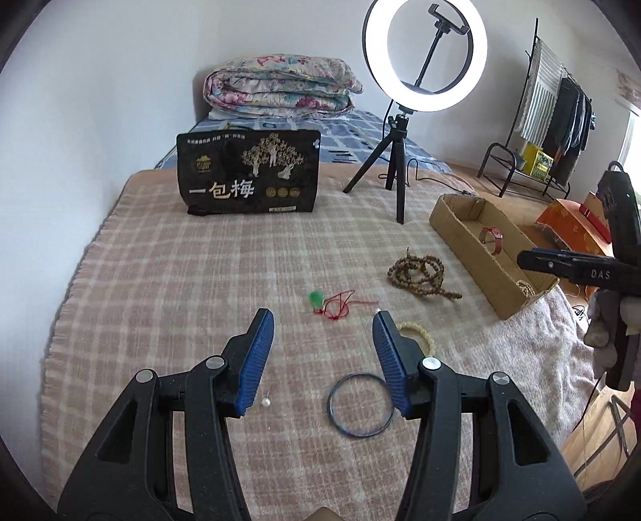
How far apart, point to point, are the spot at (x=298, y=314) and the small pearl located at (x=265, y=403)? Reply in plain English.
About 11.2 centimetres.
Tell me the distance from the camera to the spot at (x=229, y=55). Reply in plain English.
I'd estimate 107.8 centimetres.
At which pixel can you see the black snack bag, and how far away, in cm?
(x=248, y=176), 38.0 centimetres
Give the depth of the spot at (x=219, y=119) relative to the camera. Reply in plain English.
About 95.0 centimetres from the camera.
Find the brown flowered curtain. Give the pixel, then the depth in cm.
This photo doesn't show any brown flowered curtain.
